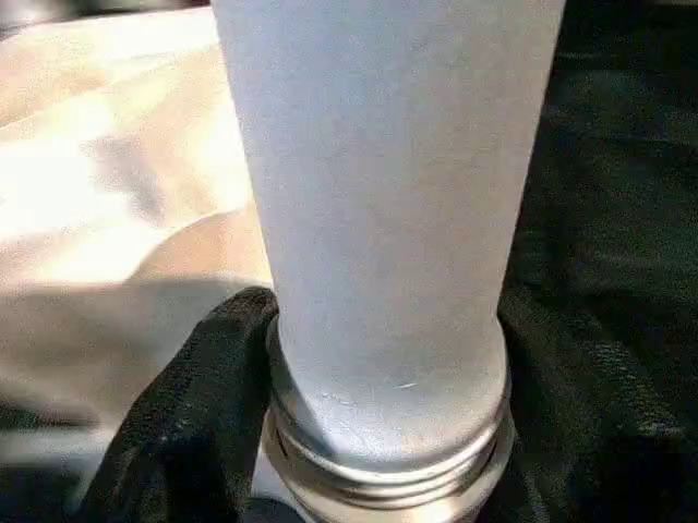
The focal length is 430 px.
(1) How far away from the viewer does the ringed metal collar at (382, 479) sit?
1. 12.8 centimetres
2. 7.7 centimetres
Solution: 2. 7.7 centimetres
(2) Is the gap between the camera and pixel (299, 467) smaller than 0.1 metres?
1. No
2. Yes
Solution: 2. Yes
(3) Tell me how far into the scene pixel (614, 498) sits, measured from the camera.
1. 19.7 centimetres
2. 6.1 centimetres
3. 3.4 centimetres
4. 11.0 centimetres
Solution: 2. 6.1 centimetres
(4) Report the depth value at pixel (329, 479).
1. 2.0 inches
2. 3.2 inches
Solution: 2. 3.2 inches
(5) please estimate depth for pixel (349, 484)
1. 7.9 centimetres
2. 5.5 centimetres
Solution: 1. 7.9 centimetres
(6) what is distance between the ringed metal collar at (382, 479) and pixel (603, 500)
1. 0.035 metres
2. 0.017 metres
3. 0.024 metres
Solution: 1. 0.035 metres
